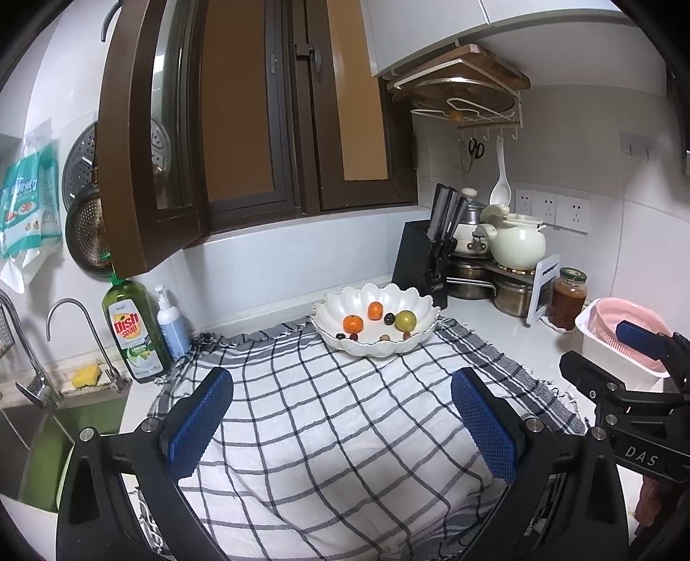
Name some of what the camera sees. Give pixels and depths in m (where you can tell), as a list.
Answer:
- checked cloth [328, 414]: 0.393 m
- sink tap [49, 328]
- white scalloped bowl [412, 342]: 0.480 m
- green round fruit [406, 320]: 0.575 m

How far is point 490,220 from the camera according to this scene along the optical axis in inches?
23.68

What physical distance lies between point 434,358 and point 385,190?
542 millimetres

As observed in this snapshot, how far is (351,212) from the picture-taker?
737 millimetres

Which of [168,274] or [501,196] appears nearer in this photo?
[168,274]

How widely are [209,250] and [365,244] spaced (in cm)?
41.8

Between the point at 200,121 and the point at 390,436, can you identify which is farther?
the point at 200,121

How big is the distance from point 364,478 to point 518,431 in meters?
0.294

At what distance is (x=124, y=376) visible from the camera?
18.53 inches

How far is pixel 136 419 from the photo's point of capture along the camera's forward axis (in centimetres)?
35.5

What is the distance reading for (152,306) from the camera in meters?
0.490

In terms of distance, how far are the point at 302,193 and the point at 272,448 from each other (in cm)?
62.2

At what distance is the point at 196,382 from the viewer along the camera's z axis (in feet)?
1.547

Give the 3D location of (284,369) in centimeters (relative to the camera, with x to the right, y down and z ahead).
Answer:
(-11.5, 15.3, 51.1)

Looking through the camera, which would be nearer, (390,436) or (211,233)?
(390,436)

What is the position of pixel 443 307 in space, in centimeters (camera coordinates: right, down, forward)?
(27.6, 3.7, 68.7)

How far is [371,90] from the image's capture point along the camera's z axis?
673mm

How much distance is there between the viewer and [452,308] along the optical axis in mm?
691
